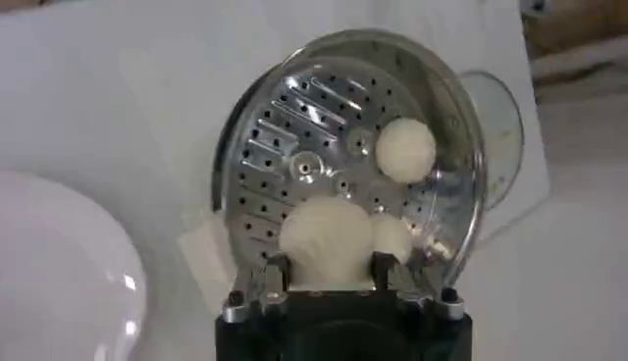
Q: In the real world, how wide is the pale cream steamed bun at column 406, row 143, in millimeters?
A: It measures about 66 mm.
